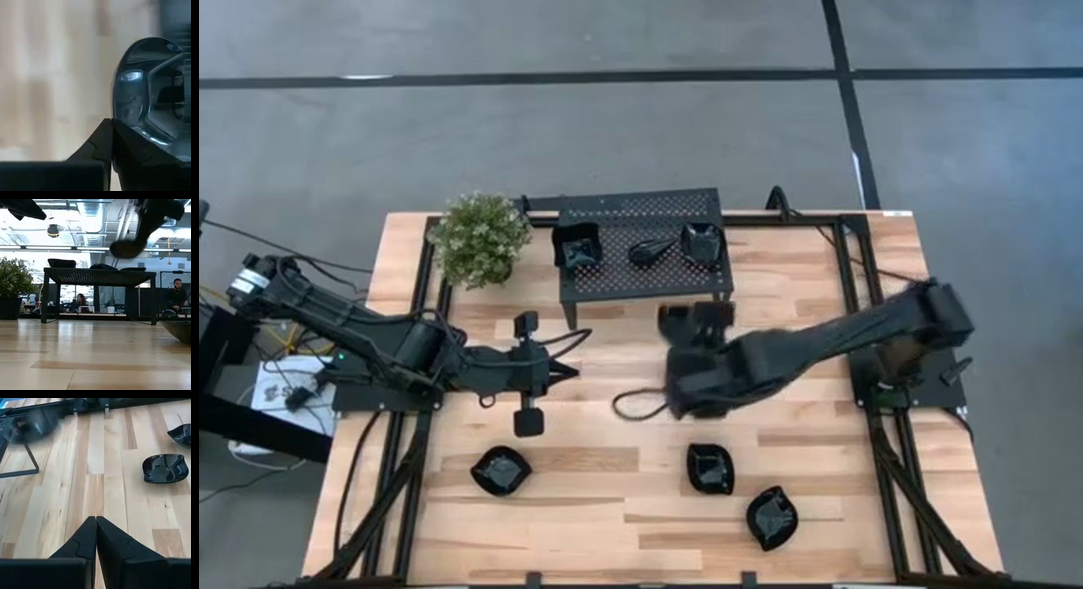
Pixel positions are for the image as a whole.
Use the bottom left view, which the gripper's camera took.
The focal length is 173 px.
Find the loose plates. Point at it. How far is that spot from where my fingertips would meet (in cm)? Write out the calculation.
Where the fingertips would meet: pixel (96, 525), depth ≈ 11.0 cm
Loose plates: pixel (165, 468), depth ≈ 36.7 cm
Forward = object depth - fingertip depth = 36.7 - 11.0 = 25.7 cm
Right of the fingertips ≈ 17.2 cm
Down from the fingertips ≈ -7.7 cm
Straight-line distance = √(forward² + right² + down²) = √(25.7² + 17.2² + (-7.7)²) = 31.9 cm
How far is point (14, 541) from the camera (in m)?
0.351
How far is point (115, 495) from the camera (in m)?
0.375
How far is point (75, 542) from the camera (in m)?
0.070
